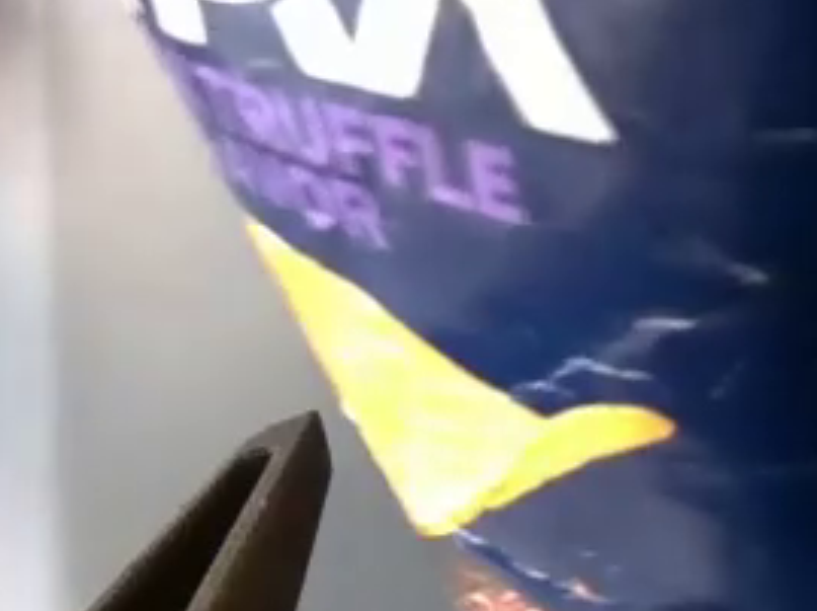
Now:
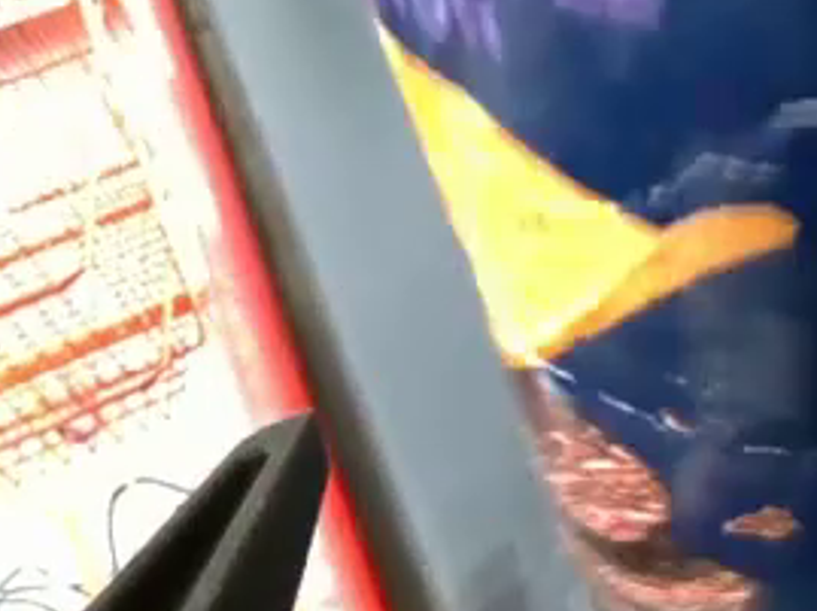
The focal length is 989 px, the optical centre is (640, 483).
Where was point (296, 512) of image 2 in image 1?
on the gripper
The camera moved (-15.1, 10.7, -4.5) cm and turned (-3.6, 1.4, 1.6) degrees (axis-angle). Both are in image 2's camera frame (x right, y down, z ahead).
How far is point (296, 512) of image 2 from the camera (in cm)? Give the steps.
Match in image 1: it moves with the camera, so can't triangulate
Depth by eye ≈ 10.9 cm
